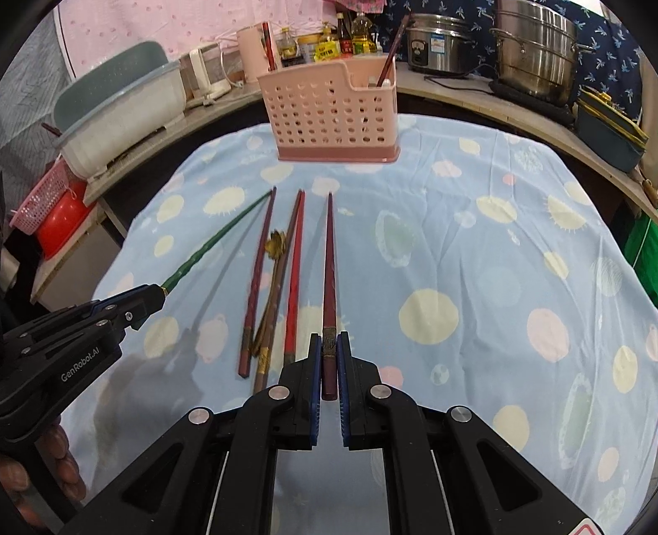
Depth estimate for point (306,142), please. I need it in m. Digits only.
0.346

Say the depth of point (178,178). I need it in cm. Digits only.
39.7

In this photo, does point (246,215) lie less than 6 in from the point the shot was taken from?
no

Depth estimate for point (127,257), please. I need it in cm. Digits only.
29.3

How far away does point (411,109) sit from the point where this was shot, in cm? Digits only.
64.5

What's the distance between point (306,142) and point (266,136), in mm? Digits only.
133

